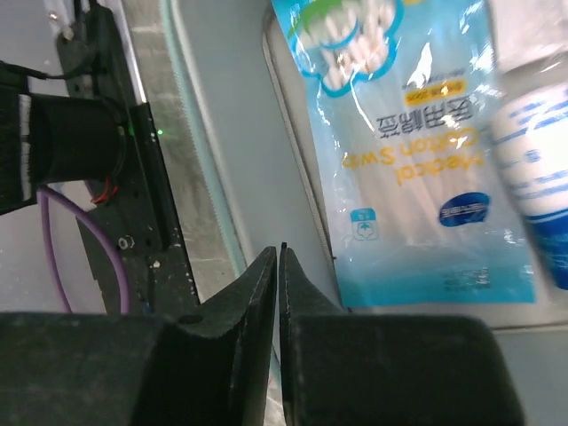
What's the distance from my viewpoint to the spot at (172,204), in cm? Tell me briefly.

The estimated depth of the spot at (172,204) from the camera is 27.8 cm.

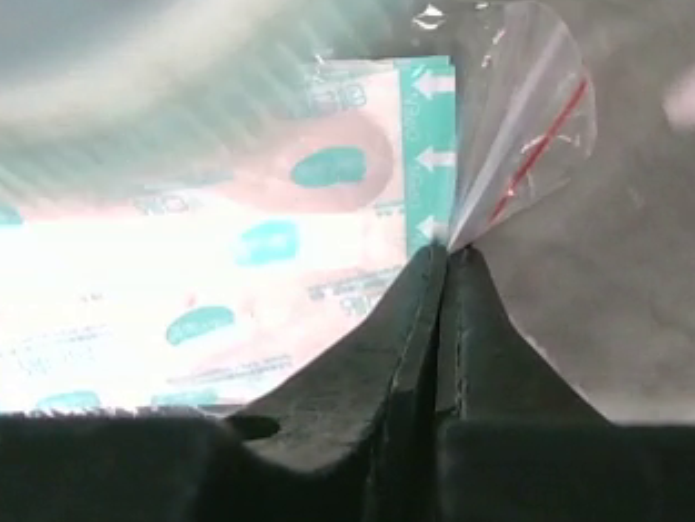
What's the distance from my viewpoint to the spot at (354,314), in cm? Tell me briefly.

The estimated depth of the spot at (354,314) from the camera is 15.8 cm.

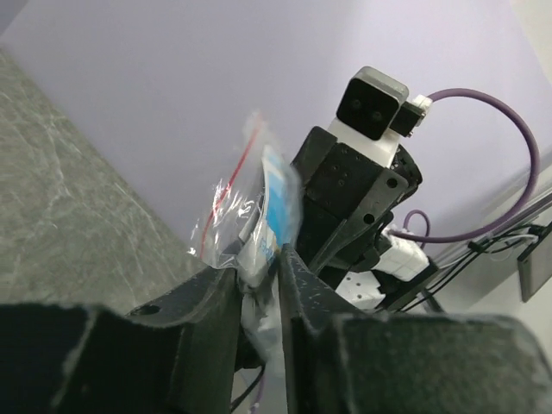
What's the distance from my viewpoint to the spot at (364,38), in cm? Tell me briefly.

The estimated depth of the spot at (364,38) from the camera is 67.6 cm.

